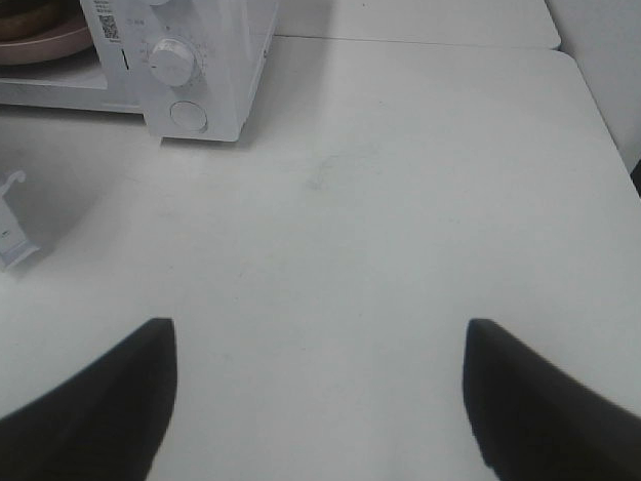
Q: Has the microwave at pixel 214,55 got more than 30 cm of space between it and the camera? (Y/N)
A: Y
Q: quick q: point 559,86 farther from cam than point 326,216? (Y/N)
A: Y
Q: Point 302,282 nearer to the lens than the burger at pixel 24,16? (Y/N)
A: Y
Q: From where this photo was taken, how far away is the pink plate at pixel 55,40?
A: approx. 51.0 cm
